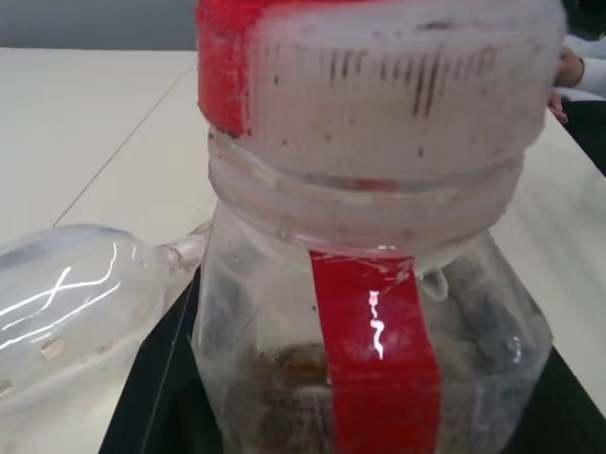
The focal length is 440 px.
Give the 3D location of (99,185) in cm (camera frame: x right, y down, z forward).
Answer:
(-15.0, -3.0, 31.5)

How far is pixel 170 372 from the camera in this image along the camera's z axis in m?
0.061

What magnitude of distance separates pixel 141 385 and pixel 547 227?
0.281 m

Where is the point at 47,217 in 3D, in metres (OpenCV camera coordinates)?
(-0.173, -0.006, 0.288)

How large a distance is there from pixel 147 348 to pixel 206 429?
0.049ft

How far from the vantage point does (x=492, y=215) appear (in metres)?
0.070

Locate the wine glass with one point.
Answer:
(44, 316)

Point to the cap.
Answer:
(380,57)

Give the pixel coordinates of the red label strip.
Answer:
(376,376)

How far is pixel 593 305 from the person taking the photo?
0.229 metres

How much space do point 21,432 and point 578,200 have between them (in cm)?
33.9

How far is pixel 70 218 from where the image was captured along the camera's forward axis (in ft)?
0.939

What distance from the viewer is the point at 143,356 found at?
0.065 meters

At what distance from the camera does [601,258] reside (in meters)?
0.253

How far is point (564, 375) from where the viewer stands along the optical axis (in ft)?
0.212

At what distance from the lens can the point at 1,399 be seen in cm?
15.8
